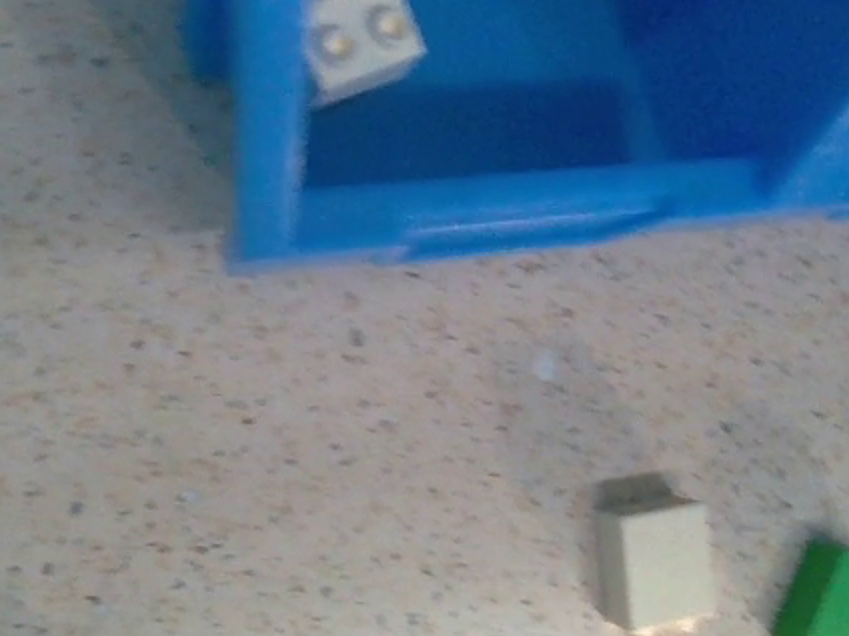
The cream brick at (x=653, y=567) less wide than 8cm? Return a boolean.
true
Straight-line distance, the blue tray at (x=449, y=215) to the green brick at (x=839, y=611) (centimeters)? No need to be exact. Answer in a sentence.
distance from the blue tray at (x=449, y=215) to the green brick at (x=839, y=611) is roughly 20cm
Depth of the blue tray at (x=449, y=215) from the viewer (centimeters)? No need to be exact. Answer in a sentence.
The blue tray at (x=449, y=215) has a depth from the camera of 19cm.
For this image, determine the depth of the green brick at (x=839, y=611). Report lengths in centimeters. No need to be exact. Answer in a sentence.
Looking through the camera, the green brick at (x=839, y=611) is about 27cm away.
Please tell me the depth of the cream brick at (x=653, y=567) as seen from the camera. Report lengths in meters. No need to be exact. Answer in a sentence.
From the viewpoint of this photo, the cream brick at (x=653, y=567) is 0.25m away.
